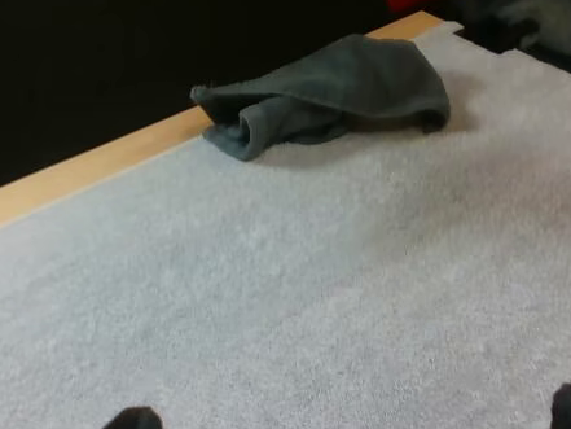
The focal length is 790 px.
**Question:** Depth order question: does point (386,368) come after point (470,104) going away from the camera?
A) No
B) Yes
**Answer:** A

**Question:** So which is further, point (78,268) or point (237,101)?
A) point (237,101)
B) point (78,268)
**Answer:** A

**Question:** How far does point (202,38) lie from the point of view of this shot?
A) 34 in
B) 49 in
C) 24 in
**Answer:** A

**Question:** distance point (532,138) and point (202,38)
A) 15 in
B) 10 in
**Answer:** A

